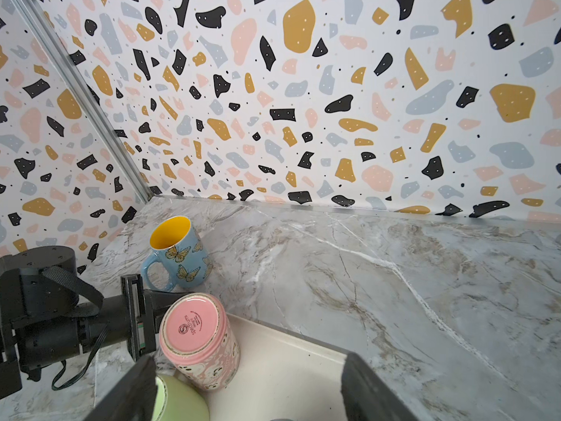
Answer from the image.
[request] Viewing this photo on a small screen that starts at the top and scrolls down, which of the pink mug at pixel (201,342) or the blue butterfly mug at pixel (177,254) comes into view first? Answer in JSON.
[reply] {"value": "the blue butterfly mug"}
[request] Pulled directly away from the camera, would the blue butterfly mug at pixel (177,254) lead the way ahead of the pink mug at pixel (201,342)? Answer in JSON.
[reply] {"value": "yes"}
[request] Which is safer from a crop that removes the top part of the photo, the blue butterfly mug at pixel (177,254) or the pink mug at pixel (201,342)? Answer in JSON.
[reply] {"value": "the pink mug"}
[request] Which side of the image is free of the blue butterfly mug at pixel (177,254), left or right? Answer in JSON.
[reply] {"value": "right"}
[request] If the blue butterfly mug at pixel (177,254) were perfectly sharp in this shot, would any blur on the pink mug at pixel (201,342) come from it being behind the focus or in front of the focus? Answer in JSON.
[reply] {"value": "in front of the focus"}
